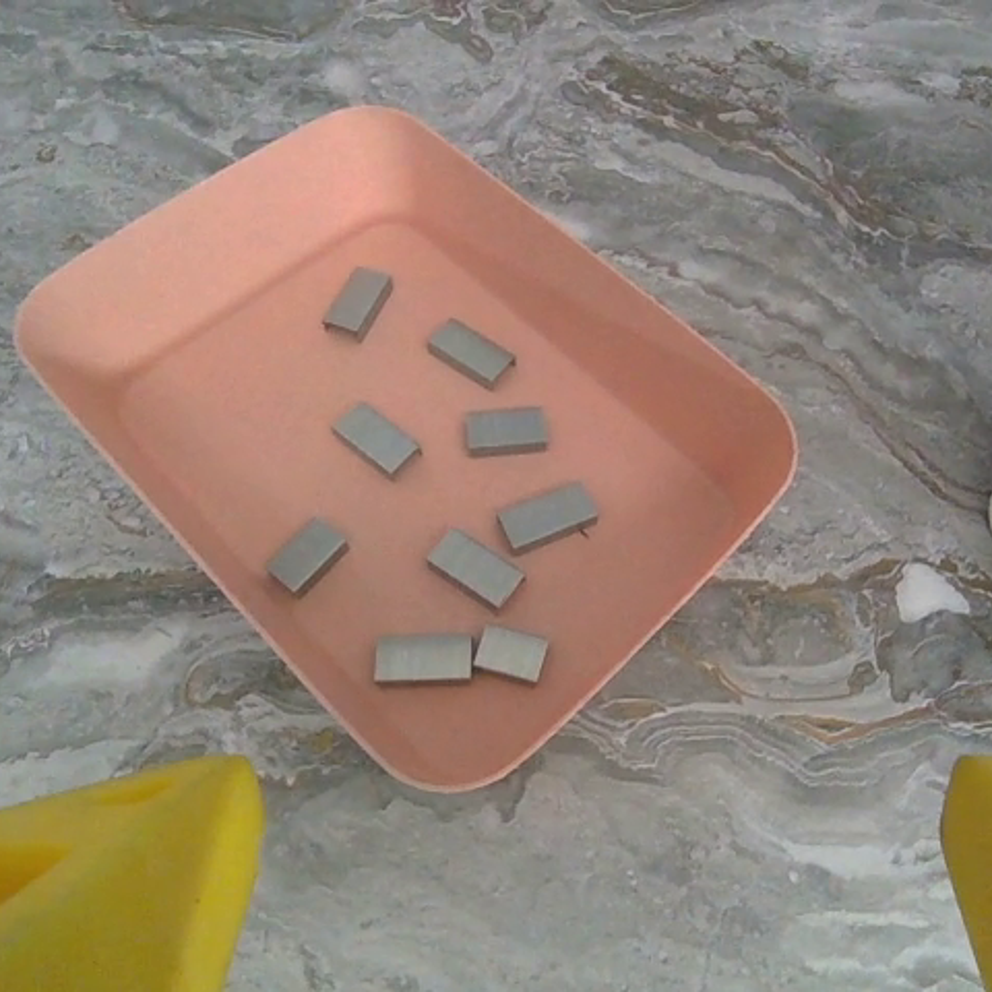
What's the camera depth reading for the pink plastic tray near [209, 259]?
around 9.7 inches
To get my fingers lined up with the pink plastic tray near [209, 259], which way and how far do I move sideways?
4.7 inches to the left
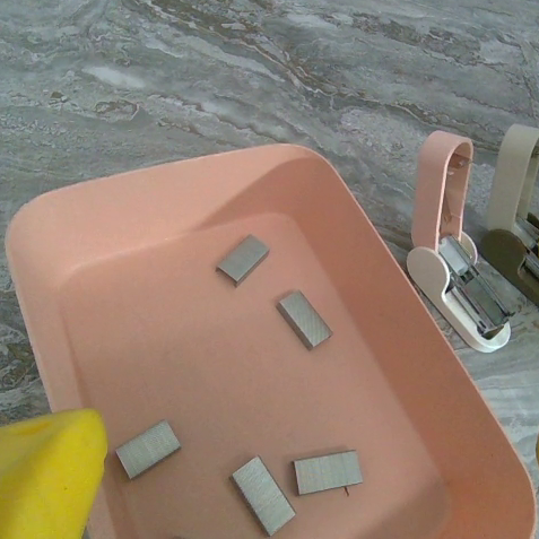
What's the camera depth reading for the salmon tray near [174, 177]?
around 7.1 inches
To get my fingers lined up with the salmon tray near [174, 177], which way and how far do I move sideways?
2.4 inches to the left
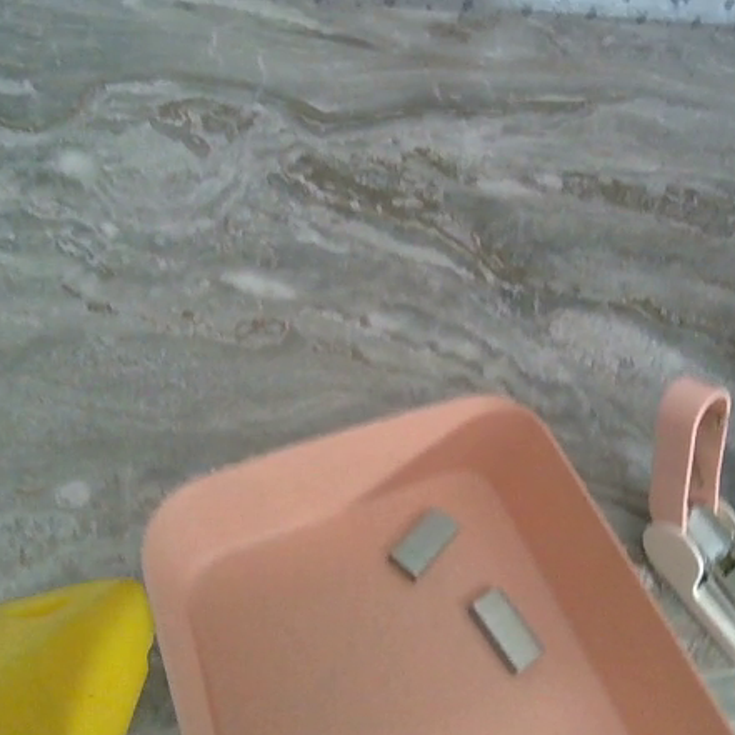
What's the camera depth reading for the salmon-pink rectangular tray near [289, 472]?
around 8.0 inches
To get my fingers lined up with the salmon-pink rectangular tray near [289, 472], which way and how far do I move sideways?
2.2 inches to the left
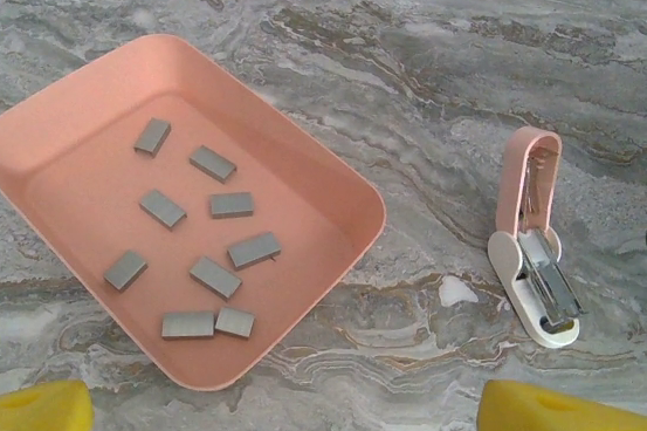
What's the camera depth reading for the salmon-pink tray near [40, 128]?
around 9.9 inches
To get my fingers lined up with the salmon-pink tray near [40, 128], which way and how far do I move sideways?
5.3 inches to the left
